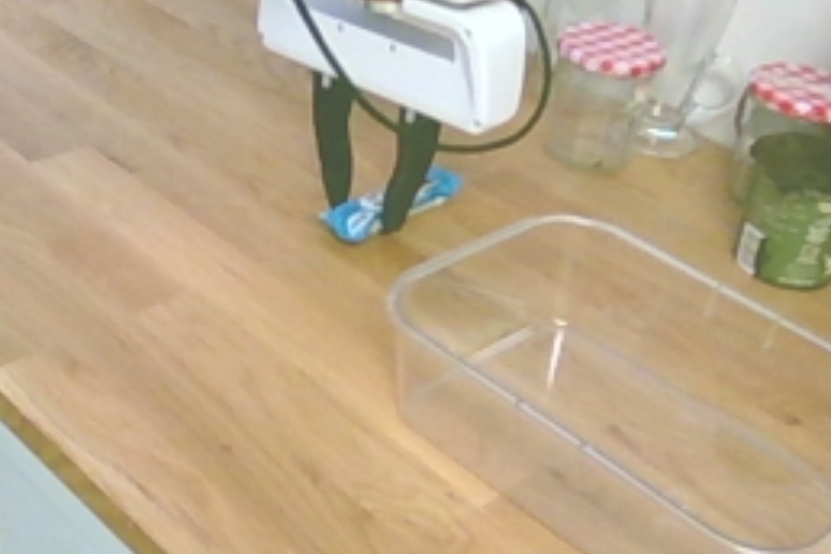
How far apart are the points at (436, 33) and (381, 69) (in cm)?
5.1
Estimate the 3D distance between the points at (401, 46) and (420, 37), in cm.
1.6
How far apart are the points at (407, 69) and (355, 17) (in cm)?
5.2
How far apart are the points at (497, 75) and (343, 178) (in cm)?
17.2
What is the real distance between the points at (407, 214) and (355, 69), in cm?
10.2
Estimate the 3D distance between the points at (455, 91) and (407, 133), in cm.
5.9
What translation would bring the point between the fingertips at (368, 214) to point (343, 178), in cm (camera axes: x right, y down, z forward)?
-1.8, -2.6, 0.7
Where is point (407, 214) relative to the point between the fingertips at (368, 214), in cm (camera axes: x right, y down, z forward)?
2.5, 0.4, -3.1
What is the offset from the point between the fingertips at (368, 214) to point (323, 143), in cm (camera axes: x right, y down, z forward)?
-3.1, -4.7, -1.1
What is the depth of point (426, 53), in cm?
76.5
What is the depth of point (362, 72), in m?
0.808
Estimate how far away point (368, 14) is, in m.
0.790
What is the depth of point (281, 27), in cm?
84.5
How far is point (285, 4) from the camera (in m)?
0.835
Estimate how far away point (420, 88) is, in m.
0.779
